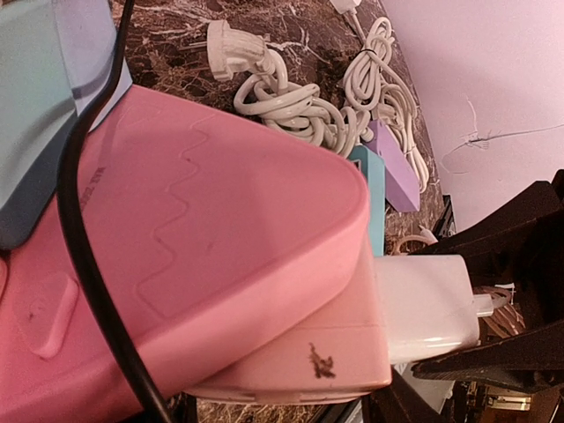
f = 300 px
The estimated depth of the point at (131, 64) from the camera is 15.3 cm.
The distance of the point at (350, 93) from the point at (376, 324) is about 26.7 cm.
The distance between the lens and the point at (350, 93) is 28.7 cm.
From where the picture was taken, the point at (376, 324) is about 7.2 cm away.
In terms of distance to the camera, between the point at (98, 157) and the point at (212, 18) the larger belongs to the point at (212, 18).
